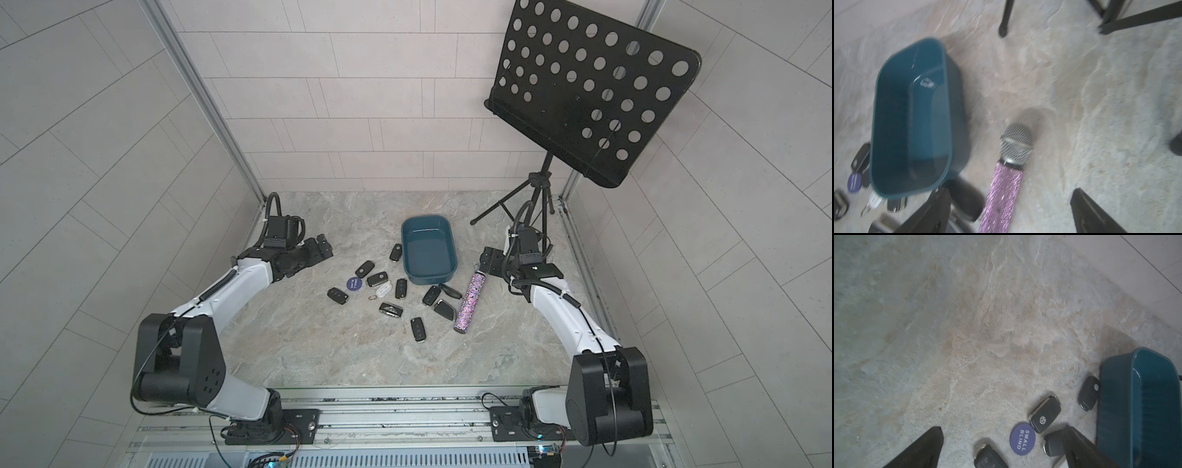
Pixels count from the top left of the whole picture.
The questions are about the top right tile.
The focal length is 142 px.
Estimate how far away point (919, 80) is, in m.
0.342
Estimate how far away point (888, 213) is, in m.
0.293
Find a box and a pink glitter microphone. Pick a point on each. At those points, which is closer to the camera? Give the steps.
Box: at (900, 121), depth ≈ 29.2 cm
Pink glitter microphone: at (1005, 197), depth ≈ 18.9 cm
Depths: 18.9 < 29.2
Closer: pink glitter microphone
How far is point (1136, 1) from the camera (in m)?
0.230
